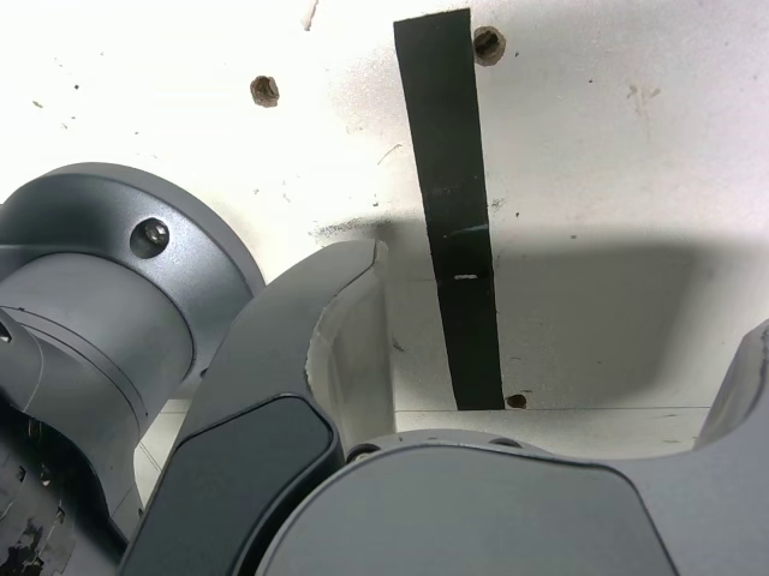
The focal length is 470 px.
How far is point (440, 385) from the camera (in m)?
0.196
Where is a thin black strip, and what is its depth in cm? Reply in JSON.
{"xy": [434, 45], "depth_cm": 12.3}
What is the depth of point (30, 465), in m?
0.110
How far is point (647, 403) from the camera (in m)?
0.185
